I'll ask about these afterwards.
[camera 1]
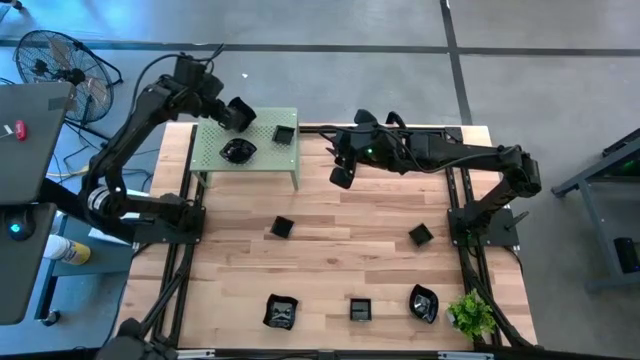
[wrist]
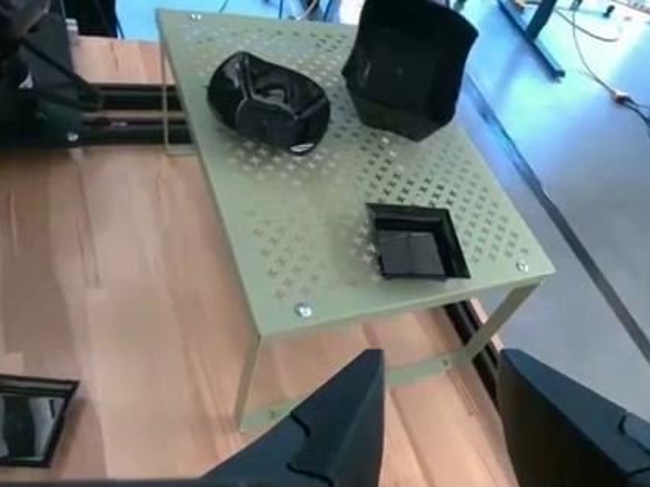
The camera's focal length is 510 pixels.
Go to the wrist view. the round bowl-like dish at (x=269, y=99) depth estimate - 14.2 inches
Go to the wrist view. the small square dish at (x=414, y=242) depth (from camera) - 13.5 inches
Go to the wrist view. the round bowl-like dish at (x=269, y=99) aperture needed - 3.4 inches
